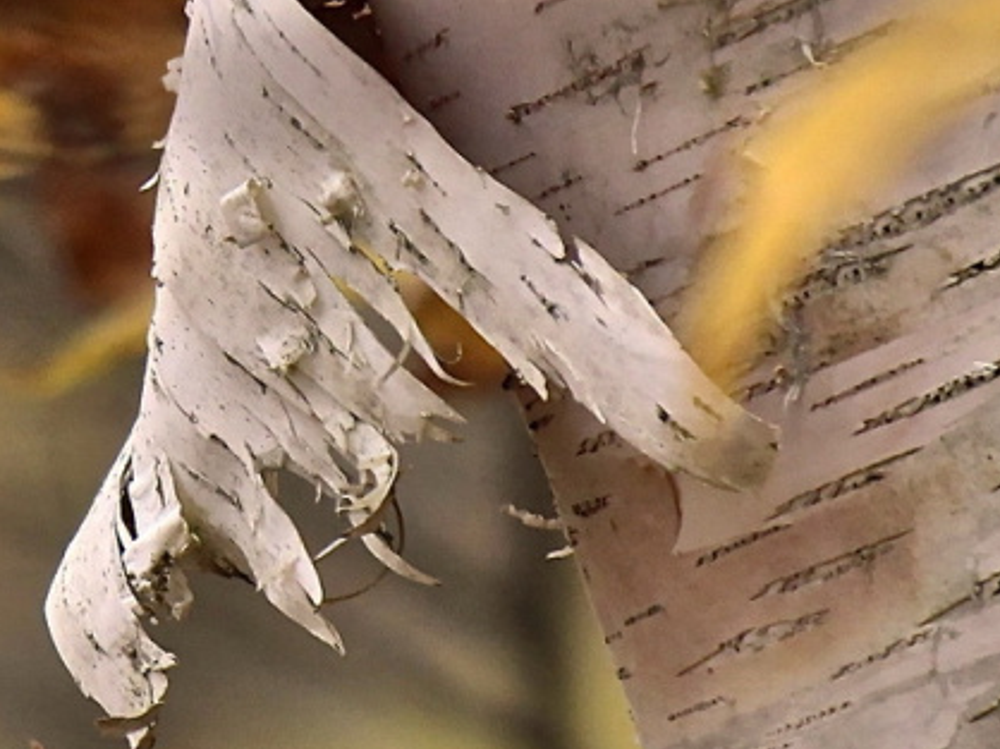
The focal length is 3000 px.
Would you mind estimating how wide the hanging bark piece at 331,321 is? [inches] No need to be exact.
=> 4 in
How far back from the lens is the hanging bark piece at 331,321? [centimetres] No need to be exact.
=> 43 cm
